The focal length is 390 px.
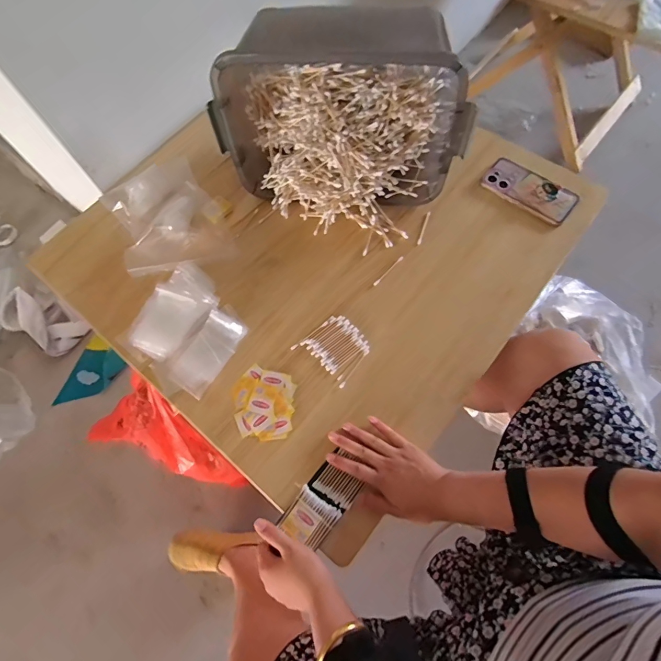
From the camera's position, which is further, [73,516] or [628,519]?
[73,516]

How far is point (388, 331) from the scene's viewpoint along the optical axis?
64.9 cm

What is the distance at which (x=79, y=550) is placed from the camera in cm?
104.4

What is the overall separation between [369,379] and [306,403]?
0.354ft

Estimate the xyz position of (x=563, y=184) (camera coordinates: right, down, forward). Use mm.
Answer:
(438, -275, 729)

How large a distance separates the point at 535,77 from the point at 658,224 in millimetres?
785

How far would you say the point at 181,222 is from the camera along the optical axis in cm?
69.5

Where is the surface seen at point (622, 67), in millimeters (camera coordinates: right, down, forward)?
(1183, -1068, 1572)

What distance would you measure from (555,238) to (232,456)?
656 mm

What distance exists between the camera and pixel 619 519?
335 millimetres

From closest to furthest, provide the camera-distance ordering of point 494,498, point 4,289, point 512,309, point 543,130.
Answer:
point 494,498 < point 512,309 < point 4,289 < point 543,130

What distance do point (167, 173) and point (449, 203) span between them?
0.529 m

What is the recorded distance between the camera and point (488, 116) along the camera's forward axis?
155.7 centimetres

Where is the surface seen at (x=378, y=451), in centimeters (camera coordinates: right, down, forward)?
(6.7, 17.0, 54.3)

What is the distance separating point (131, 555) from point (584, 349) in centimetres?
117.5

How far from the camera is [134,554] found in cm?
104.5

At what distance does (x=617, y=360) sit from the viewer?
1056 millimetres

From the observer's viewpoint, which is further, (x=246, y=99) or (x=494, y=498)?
(x=246, y=99)

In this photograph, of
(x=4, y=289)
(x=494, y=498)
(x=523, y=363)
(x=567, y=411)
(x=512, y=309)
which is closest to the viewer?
(x=494, y=498)

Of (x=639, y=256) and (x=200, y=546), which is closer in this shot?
(x=200, y=546)

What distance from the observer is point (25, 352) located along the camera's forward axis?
1.207m

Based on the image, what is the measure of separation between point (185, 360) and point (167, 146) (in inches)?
17.62

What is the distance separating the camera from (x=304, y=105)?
2.108 ft
